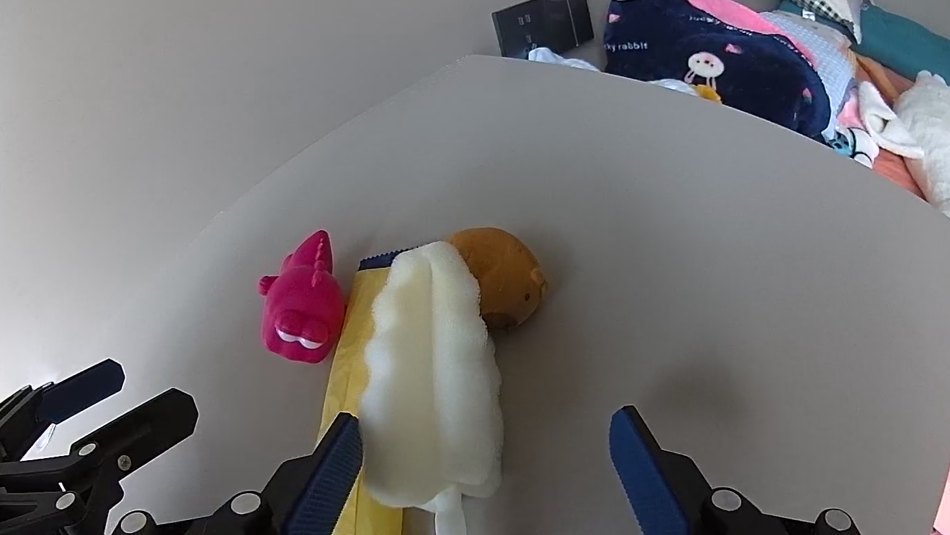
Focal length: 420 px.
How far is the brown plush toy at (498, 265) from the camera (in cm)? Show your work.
Actual size ≈ 4.1 cm
Edges: (480, 227), (525, 321)
Apparent size = √((525 - 480)² + (321 - 227)²) = 104 px
Depth = focal length × actual size / apparent size = 420 × 4.1 / 104 = 16.6 cm
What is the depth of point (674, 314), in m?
0.16
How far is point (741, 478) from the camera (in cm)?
11.3
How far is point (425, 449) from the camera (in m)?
0.11
